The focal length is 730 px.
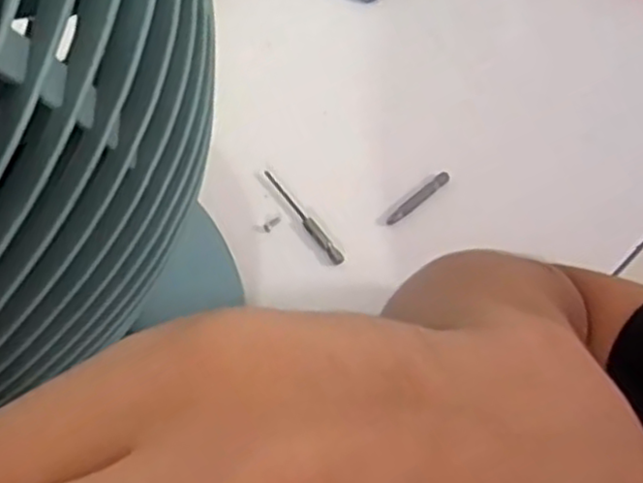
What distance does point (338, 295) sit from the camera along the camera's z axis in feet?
1.383

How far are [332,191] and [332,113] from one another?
5.4cm

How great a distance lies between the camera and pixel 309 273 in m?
0.427

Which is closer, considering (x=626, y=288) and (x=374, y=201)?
(x=626, y=288)

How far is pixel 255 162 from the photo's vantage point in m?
0.450

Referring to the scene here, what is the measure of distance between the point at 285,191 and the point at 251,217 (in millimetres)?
26

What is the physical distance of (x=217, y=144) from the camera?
1.489 ft

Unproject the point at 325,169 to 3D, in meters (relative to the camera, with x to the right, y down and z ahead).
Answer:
(0.003, -0.045, 0.452)

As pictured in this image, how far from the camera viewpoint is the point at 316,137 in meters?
0.459

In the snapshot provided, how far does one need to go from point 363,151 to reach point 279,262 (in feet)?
0.299

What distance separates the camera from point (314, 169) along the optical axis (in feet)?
1.480

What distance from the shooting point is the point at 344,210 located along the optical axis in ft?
1.455

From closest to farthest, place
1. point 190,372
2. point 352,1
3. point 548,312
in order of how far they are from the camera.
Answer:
point 190,372 → point 548,312 → point 352,1

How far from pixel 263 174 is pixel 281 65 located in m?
0.076

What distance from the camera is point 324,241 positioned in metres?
0.430

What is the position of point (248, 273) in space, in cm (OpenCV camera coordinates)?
(-4.3, 1.9, 42.7)

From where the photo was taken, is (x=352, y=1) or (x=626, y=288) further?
(x=352, y=1)

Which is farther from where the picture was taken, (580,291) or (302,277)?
(302,277)

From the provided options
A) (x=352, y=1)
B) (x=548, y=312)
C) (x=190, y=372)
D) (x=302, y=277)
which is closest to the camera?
(x=190, y=372)

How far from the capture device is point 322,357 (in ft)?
0.321

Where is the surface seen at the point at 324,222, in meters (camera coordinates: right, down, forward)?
(0.002, -0.011, 0.440)

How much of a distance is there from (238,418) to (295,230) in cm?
35.5

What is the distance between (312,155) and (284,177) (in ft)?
0.075
